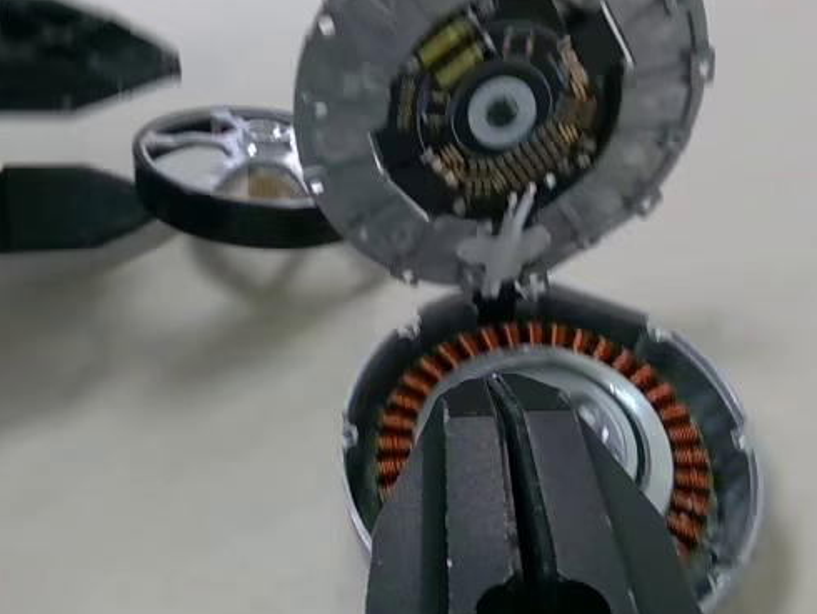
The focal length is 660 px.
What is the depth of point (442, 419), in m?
0.082
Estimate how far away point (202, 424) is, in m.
0.185
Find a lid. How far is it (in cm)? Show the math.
Location: (502, 82)
Edge pixels: (295, 111), (696, 111)
Apparent span = 696 - 295 = 401 px
Physical span ≈ 8.8 cm
Distance = focal length × physical span / apparent span = 660 × 8.8 / 401 = 14.5 cm
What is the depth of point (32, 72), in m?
0.145
